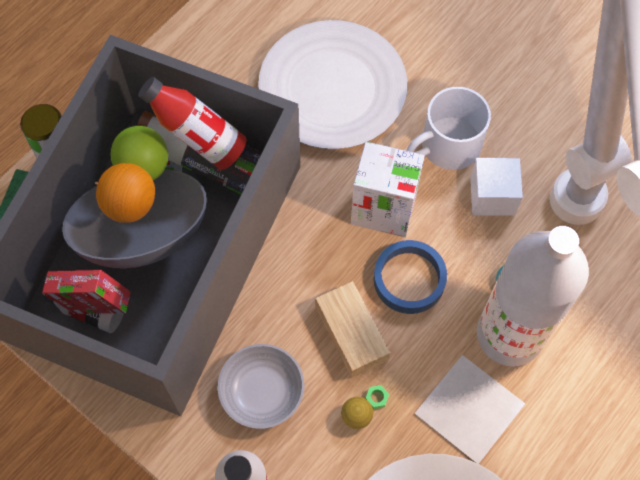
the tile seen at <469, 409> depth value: 1.3 m.
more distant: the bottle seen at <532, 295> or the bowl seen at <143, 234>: The bowl.
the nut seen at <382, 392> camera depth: 1.3 m.
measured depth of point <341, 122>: 1.4 m.
